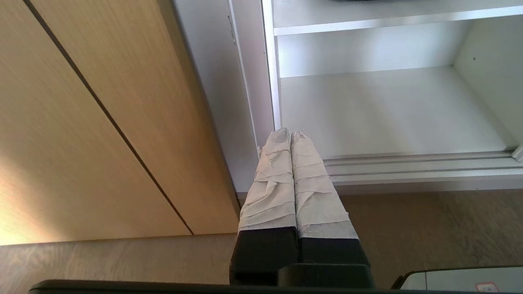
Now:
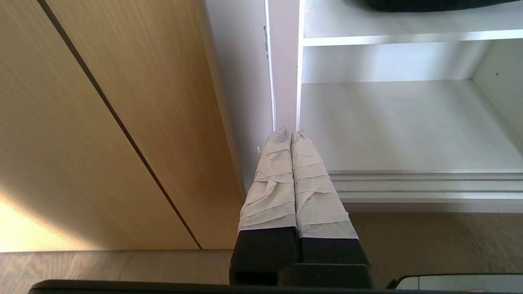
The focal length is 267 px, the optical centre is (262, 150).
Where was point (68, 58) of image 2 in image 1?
[53, 50]
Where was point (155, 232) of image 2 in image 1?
[148, 219]
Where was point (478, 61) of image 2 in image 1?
[459, 47]
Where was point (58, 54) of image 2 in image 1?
[43, 47]
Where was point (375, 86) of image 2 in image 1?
[360, 76]
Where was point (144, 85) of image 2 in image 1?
[123, 73]
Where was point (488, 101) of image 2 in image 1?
[470, 85]
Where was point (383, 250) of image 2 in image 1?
[368, 230]
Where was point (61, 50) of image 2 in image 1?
[46, 44]
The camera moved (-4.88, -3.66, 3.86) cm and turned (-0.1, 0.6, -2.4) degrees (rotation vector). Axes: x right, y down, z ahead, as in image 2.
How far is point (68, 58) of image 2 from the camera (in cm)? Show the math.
Match in image 1: (53, 50)
Lens distortion: small
Corrected for the turn = (53, 50) rotated by (0.1, -0.6, 2.4) degrees = (53, 40)
Parallax in y = 40 - 58 = -18 px
Pixels from centre = 40 - 150 = -110 px
Depth = (focal length * move down - pixels from centre * move ahead) / parallax = (267 * (-3.66) - (-110) * 3.86) / (-18) = (-977.22 - (-424.6)) / (-18) = -552.62 / (-18) = 30.7 cm
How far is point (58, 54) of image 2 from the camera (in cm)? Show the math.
Match in image 1: (43, 47)
Lens distortion: small
Corrected for the turn = (43, 47) rotated by (0.1, -0.6, 2.4) degrees = (43, 36)
Parallax in y = 36 - 54 = -18 px
Pixels from centre = 36 - 150 = -114 px
Depth = (focal length * move down - pixels from centre * move ahead) / parallax = (267 * (-3.66) - (-114) * 3.86) / (-18) = (-977.22 - (-440.04)) / (-18) = -537.18 / (-18) = 29.8 cm
